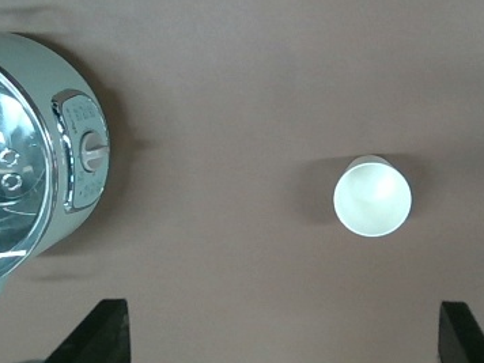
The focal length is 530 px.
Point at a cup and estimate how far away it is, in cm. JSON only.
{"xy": [371, 193], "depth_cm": 51.8}
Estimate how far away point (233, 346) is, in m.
0.65
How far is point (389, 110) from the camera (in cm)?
59.4
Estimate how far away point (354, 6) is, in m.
0.58
